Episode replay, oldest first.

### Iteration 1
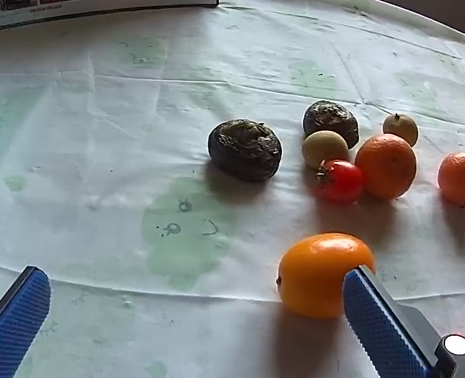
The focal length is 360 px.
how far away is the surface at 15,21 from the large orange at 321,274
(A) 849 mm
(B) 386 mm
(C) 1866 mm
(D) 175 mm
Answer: B
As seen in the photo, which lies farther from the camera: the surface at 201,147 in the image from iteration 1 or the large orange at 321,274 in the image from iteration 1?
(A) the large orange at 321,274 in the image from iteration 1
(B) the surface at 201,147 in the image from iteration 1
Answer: B

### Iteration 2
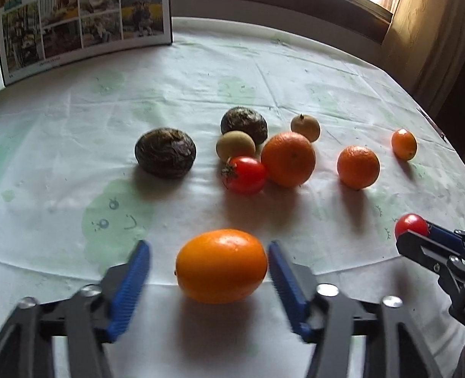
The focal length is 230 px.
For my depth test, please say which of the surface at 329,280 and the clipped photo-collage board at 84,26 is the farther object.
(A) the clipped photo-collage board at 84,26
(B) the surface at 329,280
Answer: A
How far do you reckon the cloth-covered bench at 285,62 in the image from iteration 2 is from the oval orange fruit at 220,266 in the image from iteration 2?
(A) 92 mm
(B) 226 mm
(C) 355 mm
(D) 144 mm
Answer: C
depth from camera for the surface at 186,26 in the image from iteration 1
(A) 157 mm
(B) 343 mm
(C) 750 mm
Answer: B
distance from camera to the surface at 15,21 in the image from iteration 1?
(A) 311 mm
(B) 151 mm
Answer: A
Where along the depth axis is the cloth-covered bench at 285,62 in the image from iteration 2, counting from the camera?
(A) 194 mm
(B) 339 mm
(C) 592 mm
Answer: B
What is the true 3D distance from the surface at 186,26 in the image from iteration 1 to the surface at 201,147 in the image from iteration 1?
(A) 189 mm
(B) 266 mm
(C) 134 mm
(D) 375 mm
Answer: A
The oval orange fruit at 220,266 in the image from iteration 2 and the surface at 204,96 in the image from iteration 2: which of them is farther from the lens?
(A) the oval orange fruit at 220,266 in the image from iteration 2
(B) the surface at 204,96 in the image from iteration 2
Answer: B
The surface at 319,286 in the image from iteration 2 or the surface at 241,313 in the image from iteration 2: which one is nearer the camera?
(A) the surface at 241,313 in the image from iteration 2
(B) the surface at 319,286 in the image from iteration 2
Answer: B
